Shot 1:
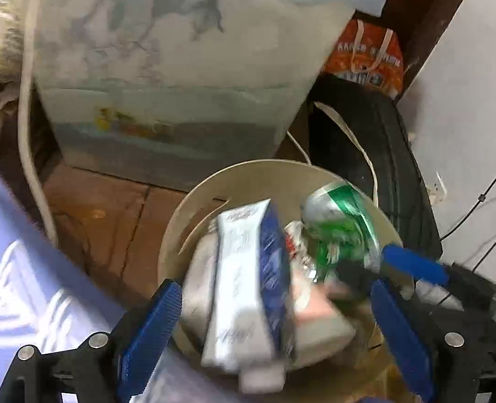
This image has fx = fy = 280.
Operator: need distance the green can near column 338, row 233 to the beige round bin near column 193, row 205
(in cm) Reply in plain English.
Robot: Somewhere around 12.1 centimeters.
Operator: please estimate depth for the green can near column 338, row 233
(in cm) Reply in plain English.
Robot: I'd say 22.4 centimeters.
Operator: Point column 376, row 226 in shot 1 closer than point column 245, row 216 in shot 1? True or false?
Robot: false
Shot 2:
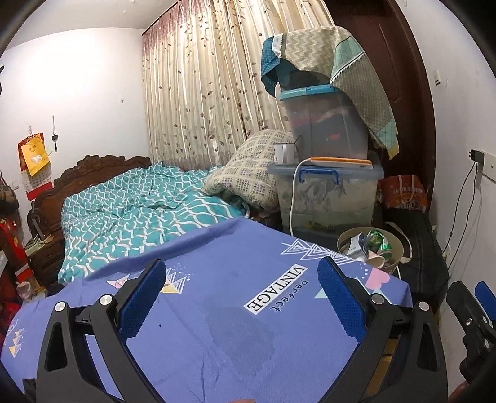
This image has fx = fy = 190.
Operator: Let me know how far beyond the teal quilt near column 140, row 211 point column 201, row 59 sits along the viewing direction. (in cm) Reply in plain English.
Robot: Point column 201, row 59 sits 26.6 centimeters further back.
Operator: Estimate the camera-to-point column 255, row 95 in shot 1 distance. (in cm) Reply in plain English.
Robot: 31.0 centimeters from the camera.
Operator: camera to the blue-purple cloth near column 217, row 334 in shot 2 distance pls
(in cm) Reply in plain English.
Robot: It's roughly 27.8 centimeters from the lens.
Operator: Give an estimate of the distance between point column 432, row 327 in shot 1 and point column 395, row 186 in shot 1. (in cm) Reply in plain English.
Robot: Somewhere around 58.0 centimeters.
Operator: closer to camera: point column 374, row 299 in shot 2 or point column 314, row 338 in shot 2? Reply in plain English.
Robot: Point column 374, row 299 in shot 2 is the nearer one.
